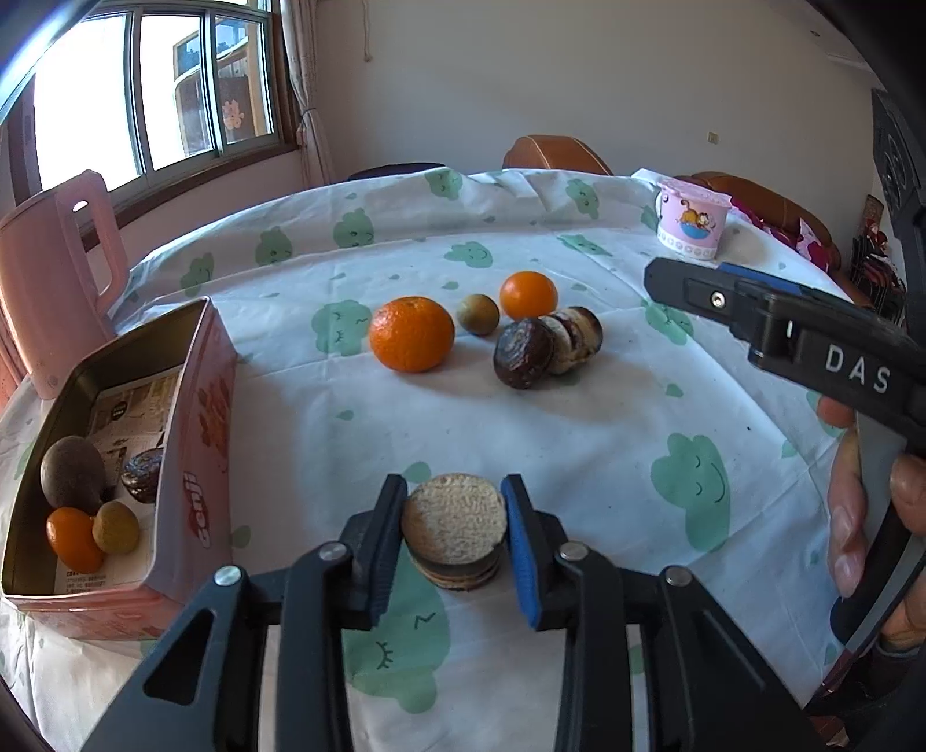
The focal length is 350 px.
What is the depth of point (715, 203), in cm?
28.8
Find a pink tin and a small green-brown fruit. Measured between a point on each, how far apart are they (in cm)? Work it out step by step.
Pink tin: pixel (197, 440), depth ≈ 12.8 cm
Small green-brown fruit: pixel (478, 314), depth ≈ 21.2 cm
Offset in the image plane ≈ 14.8 cm
Depth offset = 21.2 - 12.8 = 8.4 cm
Straight-line distance = √(offset in the image plane² + depth offset²) = √(14.8² + 8.4²) = 17.0 cm
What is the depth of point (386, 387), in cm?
18.9
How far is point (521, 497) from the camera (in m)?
0.104
